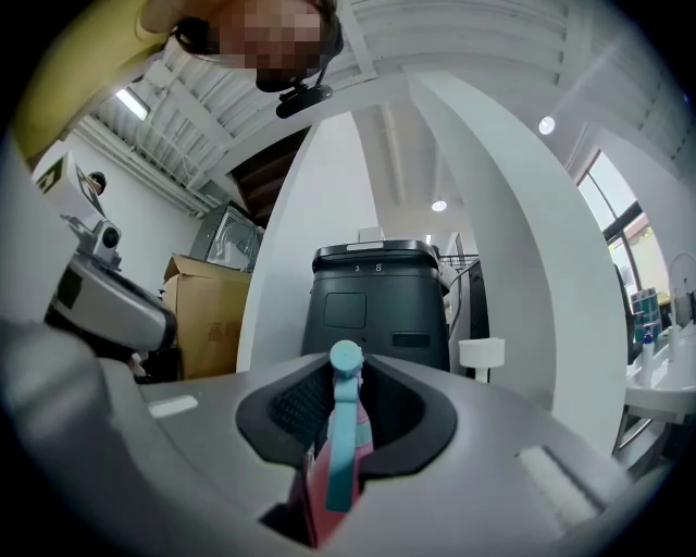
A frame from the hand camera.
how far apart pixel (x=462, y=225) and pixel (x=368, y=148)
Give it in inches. Close to 168.1 inches.
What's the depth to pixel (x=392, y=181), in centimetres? Depth: 507.7 centimetres.
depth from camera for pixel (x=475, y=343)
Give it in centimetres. 10.1 centimetres or so.
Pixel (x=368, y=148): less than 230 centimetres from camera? No
